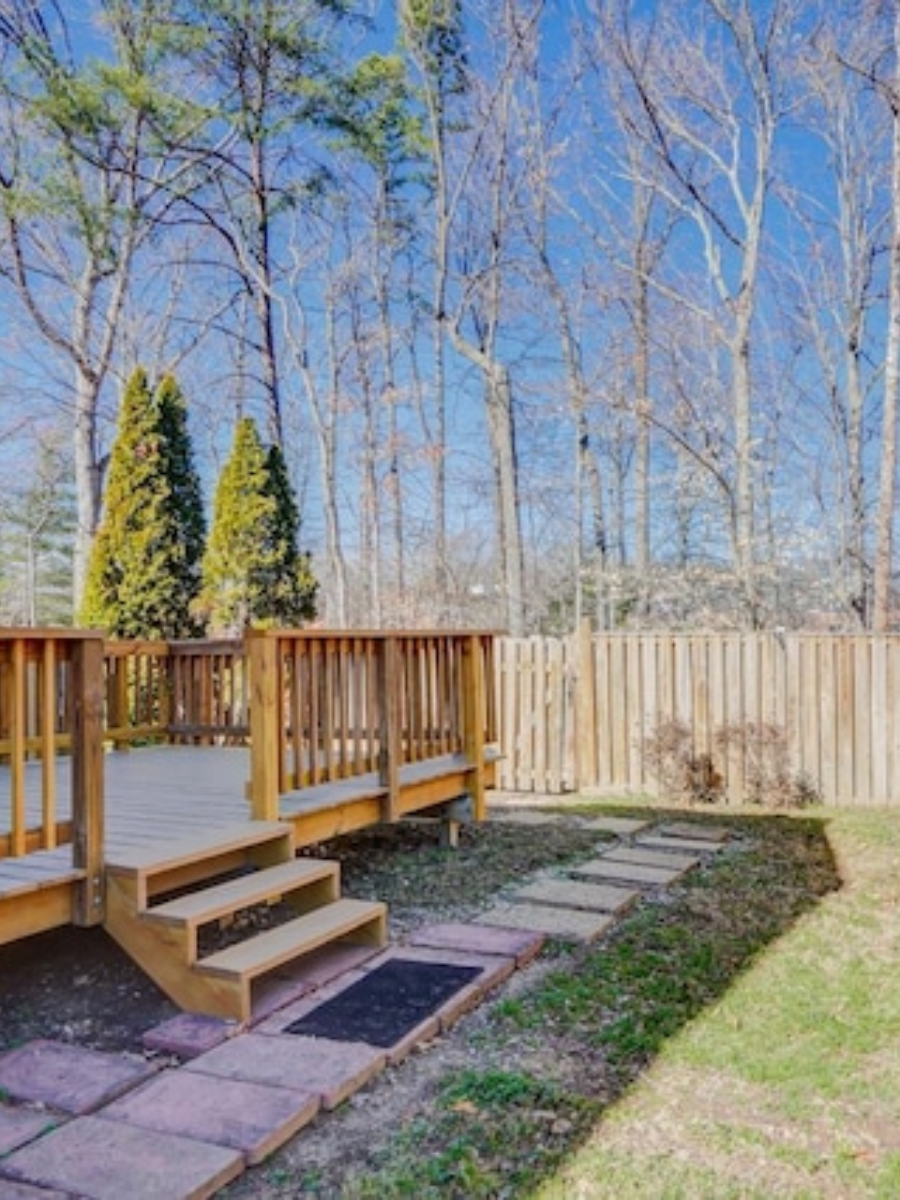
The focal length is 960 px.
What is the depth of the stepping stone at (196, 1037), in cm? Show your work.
Endpoints: (141, 1043), (240, 1028)
True size: about 33.7 cm
Size in pixels = sqrt((240 - 141)^2 + (1043 - 1028)^2) = 100 px
Depth = focal length * true size / size in pixels = 960 * 33.7 / 100 = 323.5 cm
